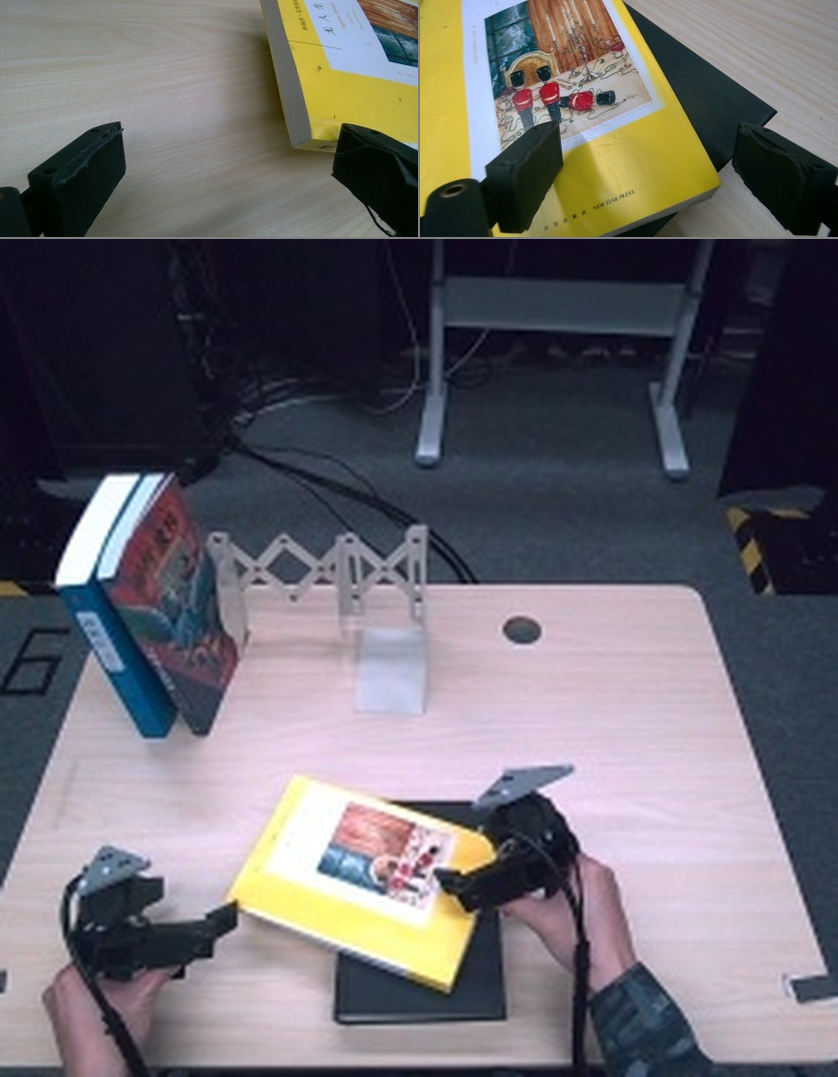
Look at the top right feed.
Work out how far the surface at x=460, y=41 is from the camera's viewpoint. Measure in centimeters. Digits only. 14.5
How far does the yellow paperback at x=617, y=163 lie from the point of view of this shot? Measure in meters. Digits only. 0.090
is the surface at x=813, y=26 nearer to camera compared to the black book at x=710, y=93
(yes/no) no
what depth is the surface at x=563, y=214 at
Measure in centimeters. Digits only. 8.5
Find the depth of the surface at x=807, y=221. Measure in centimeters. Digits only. 6.0
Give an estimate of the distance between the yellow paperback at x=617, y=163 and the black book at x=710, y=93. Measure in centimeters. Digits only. 6.8
